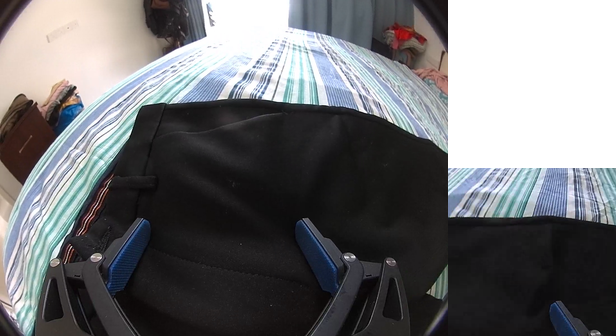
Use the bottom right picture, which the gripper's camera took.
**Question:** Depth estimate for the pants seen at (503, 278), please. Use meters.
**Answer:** Maybe 0.161 meters.

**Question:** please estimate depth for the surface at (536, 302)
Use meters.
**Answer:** Estimated at 0.144 meters.

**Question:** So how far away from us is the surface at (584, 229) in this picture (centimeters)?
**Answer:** The surface at (584, 229) sits about 20.3 centimeters away.

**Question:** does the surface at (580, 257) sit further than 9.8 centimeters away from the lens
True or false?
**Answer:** True

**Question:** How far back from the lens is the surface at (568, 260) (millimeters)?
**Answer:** Estimated at 171 millimeters.

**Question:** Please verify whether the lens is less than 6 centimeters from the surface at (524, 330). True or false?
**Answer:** False

